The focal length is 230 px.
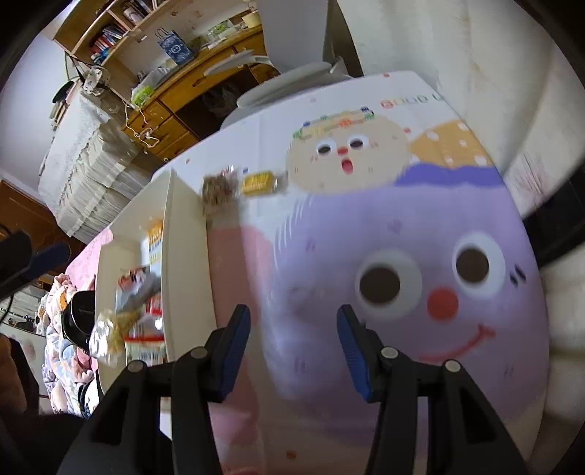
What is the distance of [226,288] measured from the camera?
0.272m

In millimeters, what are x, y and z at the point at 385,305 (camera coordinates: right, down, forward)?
(86, 50, 194)

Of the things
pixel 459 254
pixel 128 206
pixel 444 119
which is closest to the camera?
pixel 459 254

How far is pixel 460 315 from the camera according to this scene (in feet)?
0.525

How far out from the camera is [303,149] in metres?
0.297

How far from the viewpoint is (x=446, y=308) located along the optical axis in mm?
168

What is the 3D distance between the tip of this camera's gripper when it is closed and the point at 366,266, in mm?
112

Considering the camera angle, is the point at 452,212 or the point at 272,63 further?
the point at 272,63

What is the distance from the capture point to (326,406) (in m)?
0.182

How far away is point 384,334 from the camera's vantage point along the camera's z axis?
18.6 centimetres

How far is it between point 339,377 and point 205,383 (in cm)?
16.2

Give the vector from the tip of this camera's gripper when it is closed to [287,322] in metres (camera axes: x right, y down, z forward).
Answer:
(-0.008, 0.037, 0.098)

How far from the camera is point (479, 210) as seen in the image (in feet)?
0.581

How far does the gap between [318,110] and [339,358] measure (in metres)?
0.359

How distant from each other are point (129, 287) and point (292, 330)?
26.1 cm

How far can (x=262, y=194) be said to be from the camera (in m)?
0.297

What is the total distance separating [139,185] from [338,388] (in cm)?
163.8

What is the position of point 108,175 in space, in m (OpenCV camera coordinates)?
(-1.262, -0.521, 1.070)

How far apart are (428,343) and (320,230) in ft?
0.539

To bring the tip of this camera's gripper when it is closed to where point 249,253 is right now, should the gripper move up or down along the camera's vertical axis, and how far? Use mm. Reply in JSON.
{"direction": "up", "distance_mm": 35}

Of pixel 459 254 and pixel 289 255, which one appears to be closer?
pixel 459 254

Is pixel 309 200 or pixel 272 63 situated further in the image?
pixel 272 63

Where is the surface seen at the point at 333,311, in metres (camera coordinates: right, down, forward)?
(0.040, 0.058, 0.212)

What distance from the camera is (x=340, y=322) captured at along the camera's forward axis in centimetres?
11.0

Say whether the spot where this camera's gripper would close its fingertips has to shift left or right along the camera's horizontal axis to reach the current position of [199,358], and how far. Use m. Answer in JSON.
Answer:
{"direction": "left", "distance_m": 0.037}

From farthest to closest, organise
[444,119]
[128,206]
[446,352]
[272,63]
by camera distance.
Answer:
[272,63] → [128,206] → [444,119] → [446,352]

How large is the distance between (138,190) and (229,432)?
163.0cm
